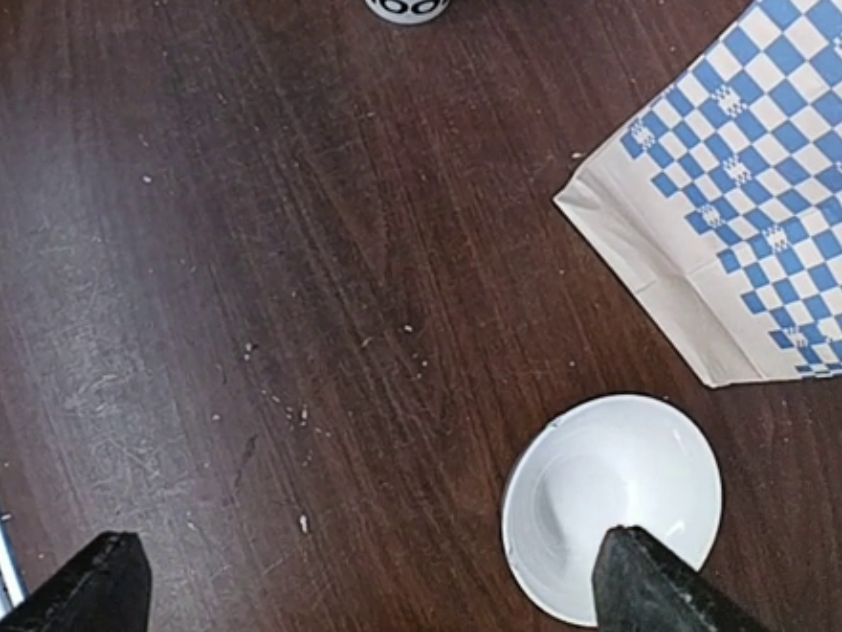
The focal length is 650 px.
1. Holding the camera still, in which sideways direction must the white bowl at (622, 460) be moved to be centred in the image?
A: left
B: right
A: left
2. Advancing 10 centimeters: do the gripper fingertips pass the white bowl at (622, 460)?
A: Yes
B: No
B: No
